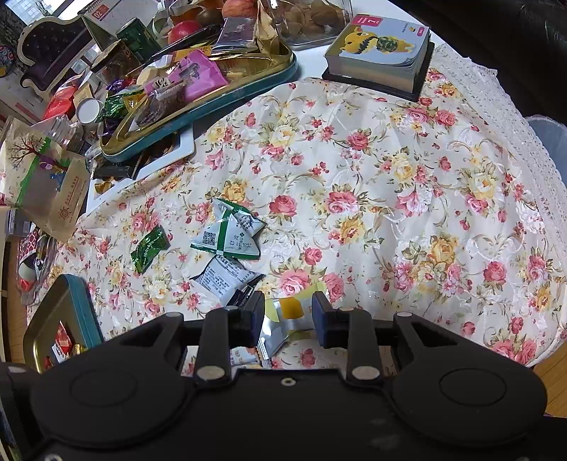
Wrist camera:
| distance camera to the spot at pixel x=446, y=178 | 22 centimetres |
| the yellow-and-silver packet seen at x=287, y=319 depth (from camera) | 21 centimetres |
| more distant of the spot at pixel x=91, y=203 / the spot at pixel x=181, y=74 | the spot at pixel x=91, y=203 |
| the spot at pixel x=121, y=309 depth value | 28 centimetres |
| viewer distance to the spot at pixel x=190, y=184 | 30 centimetres |
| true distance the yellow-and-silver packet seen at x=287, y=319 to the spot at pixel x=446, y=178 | 20 centimetres |
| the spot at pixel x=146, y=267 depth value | 28 centimetres |
